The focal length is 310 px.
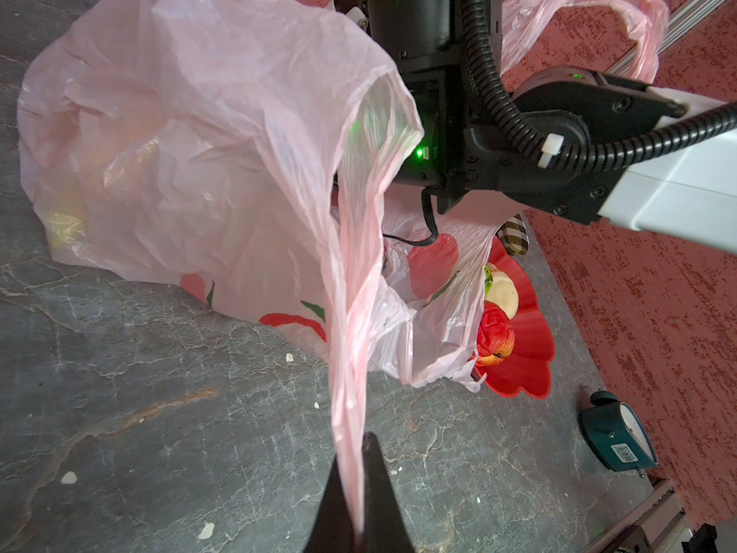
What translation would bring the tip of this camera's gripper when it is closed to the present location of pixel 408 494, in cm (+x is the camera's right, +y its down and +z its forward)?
(3.8, 12.9, 18.0)

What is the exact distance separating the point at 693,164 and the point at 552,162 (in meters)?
0.063

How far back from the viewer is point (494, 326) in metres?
0.362

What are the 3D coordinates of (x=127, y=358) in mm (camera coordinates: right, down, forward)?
(-159, 50, 199)

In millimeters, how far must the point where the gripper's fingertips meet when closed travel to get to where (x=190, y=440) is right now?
162

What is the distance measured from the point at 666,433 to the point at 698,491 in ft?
0.283

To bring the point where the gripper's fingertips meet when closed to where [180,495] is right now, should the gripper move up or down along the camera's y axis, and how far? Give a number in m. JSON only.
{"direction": "down", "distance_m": 0.075}

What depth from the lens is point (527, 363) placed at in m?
0.419

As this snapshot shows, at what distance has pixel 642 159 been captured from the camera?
0.143 m

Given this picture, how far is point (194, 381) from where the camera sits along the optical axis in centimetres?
21.5

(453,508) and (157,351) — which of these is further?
(453,508)

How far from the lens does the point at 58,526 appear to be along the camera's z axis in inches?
6.02

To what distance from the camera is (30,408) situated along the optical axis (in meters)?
0.164

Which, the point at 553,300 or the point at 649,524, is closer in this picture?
the point at 649,524

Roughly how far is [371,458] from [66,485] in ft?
0.622

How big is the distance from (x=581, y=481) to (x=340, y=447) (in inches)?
20.18

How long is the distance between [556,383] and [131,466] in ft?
1.813

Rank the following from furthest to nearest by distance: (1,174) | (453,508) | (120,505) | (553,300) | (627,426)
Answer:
1. (553,300)
2. (627,426)
3. (453,508)
4. (1,174)
5. (120,505)

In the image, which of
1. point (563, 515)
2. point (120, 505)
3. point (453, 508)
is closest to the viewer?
point (120, 505)

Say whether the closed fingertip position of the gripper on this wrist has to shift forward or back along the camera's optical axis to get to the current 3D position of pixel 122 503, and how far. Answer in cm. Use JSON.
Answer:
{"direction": "forward", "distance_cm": 7.4}

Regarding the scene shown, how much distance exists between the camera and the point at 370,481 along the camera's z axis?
7.4 centimetres

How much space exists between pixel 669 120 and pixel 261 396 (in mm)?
280

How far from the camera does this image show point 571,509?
15.60 inches

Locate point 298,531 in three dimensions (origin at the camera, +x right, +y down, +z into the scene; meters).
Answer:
(-0.049, 0.165, 0.213)

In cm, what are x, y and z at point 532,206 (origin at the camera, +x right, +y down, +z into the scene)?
(8.9, -3.6, 17.2)

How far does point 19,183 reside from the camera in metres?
0.204
